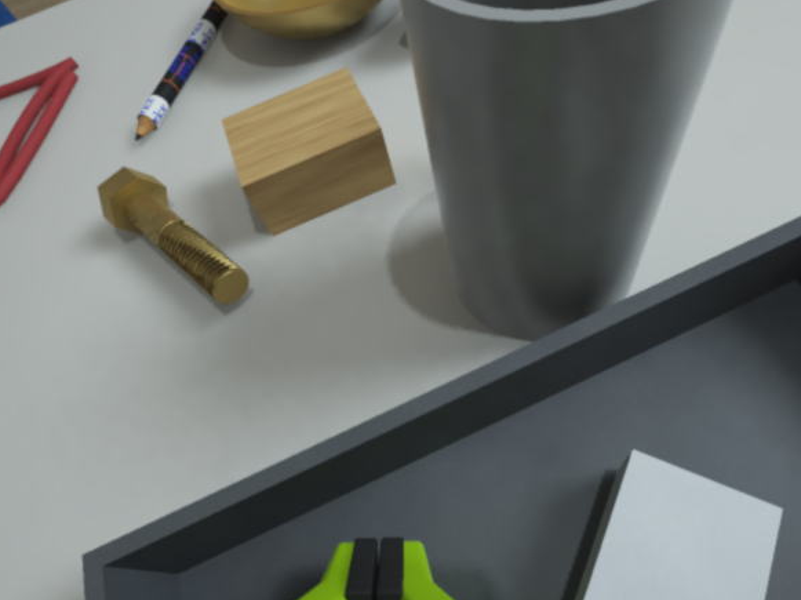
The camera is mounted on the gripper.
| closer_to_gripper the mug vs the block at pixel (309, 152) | mug |
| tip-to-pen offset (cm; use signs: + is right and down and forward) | -12.0, -18.6, 17.2 |
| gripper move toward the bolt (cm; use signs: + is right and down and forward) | -9.0, -9.3, 8.3 |
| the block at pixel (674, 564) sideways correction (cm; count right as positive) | 6.8 |
